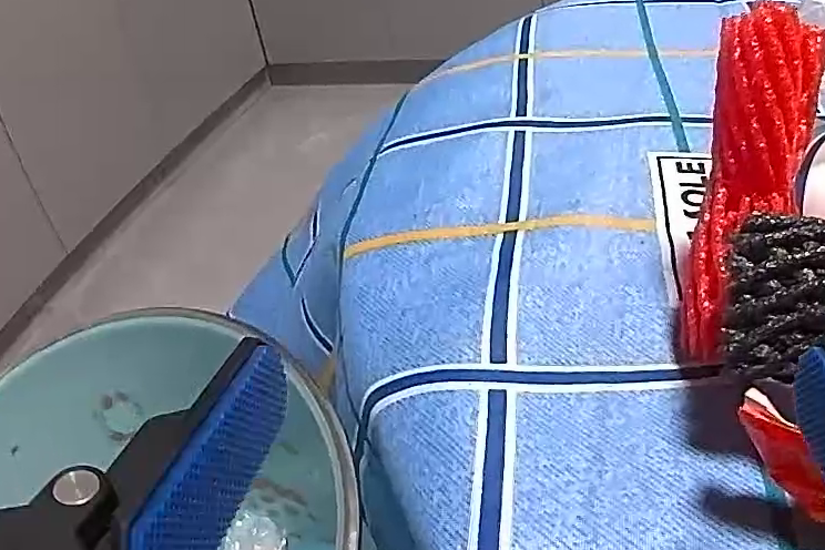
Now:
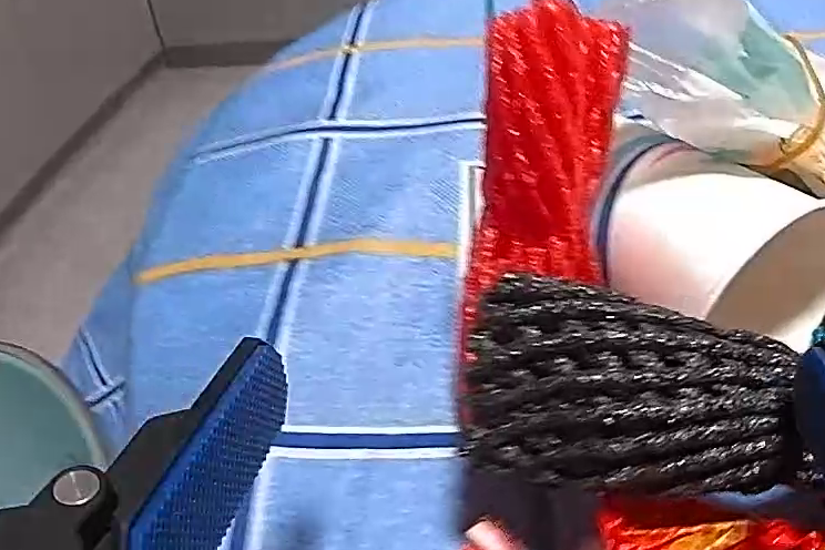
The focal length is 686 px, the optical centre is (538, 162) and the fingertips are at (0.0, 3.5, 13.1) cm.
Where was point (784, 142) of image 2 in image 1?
out of view
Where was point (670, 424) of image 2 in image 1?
out of view
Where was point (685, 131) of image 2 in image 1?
out of view
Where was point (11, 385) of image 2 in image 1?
[198, 350]
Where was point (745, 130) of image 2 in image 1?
out of view
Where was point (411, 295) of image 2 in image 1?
[621, 261]
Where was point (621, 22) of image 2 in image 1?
[820, 26]
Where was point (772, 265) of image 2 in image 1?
out of view
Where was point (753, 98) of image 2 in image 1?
out of view
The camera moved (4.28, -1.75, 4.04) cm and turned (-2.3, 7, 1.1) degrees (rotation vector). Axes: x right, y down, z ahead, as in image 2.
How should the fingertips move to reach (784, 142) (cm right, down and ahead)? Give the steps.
In image 1: out of view, so can't triangulate
Depth by eye ≈ 18.2 cm
Right of the camera ≈ 6.8 cm
Down from the camera ≈ -0.5 cm
From the fingertips = (right, down, depth) - fingertips = (6.8, -0.5, 18.2) - (0.0, 3.5, 13.1) = (6.8, -4.0, 5.1) cm
Between the fingers? no
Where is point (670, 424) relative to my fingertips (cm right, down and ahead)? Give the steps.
In image 1: out of view, so can't triangulate
Depth by eye ≈ 11.7 cm
Right of the camera ≈ 2.4 cm
Down from the camera ≈ 4.8 cm
From the fingertips = (right, down, depth) - fingertips = (2.4, 4.8, 11.7) - (0.0, 3.5, 13.1) = (2.4, 1.3, -1.4) cm
Between the fingers? maybe
